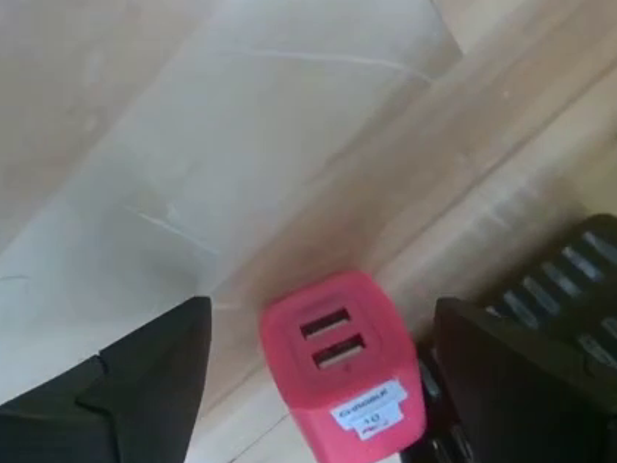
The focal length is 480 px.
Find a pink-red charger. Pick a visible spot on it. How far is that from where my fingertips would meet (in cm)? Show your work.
Where the fingertips would meet: at (325, 313), depth ≈ 10.9 cm
Pink-red charger: at (337, 369), depth ≈ 11.0 cm
Ahead = object depth - fingertip depth = 11.0 - 10.9 = 0.1 cm
Right of the fingertips ≈ 0.3 cm
Down from the fingertips ≈ 1.3 cm
Distance = sqrt(ahead^2 + right^2 + down^2) = sqrt(0.1^2 + 0.3^2 + 1.3^2) = 1.3 cm
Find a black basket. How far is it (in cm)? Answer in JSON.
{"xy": [586, 318], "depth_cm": 12.2}
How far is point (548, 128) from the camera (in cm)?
11.7
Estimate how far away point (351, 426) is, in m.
0.11
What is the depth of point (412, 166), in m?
0.11
